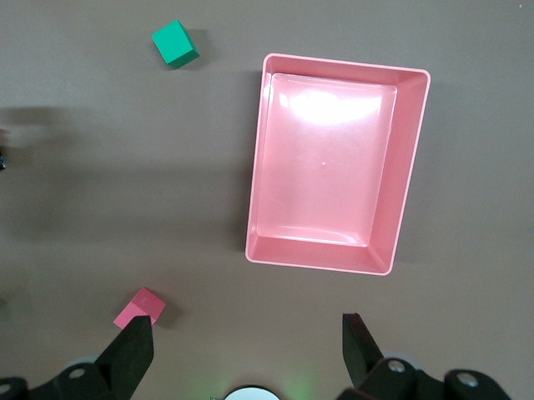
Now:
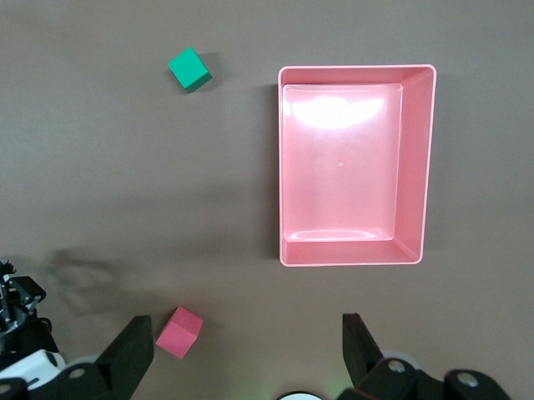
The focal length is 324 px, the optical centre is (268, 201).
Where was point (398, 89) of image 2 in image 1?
[392, 92]
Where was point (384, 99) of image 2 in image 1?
[376, 101]
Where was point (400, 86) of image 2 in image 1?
[395, 89]
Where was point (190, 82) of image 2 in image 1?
[174, 58]
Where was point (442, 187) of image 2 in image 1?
[424, 200]
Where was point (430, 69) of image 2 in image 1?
[425, 75]
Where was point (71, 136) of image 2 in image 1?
[46, 99]
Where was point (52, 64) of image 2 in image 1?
[31, 19]
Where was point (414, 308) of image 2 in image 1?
[380, 318]
